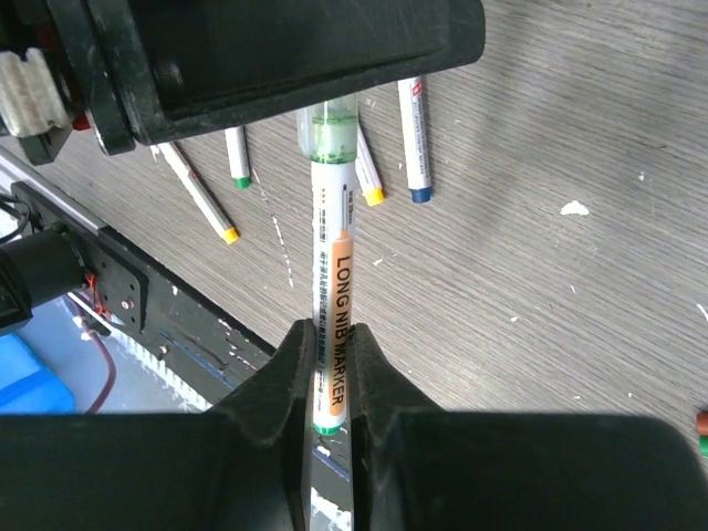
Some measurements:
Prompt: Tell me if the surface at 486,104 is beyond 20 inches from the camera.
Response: No.

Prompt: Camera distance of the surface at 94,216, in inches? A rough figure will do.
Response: 17 inches.

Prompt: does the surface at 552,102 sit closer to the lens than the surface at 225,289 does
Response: Yes.

